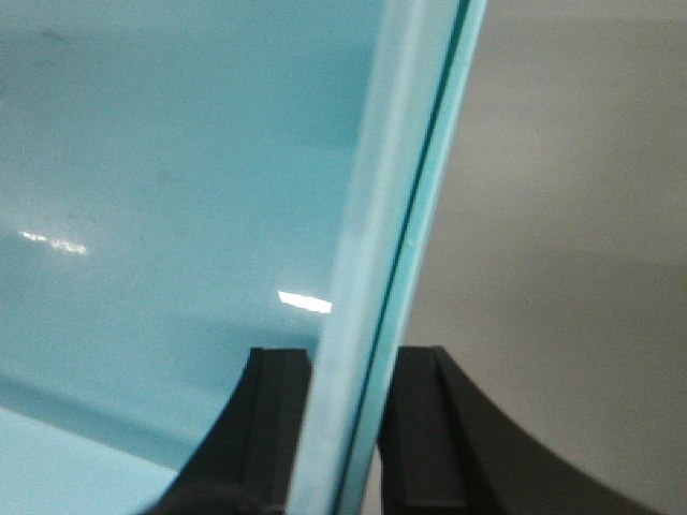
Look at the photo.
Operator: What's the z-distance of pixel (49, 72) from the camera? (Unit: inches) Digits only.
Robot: 8.4
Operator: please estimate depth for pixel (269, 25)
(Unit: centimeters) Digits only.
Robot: 20.6
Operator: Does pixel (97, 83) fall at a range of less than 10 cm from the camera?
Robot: No.
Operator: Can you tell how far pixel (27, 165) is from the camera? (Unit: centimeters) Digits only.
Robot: 21.8
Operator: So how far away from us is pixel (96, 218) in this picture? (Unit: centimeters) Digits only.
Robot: 21.2
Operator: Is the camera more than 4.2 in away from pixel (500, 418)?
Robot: No.
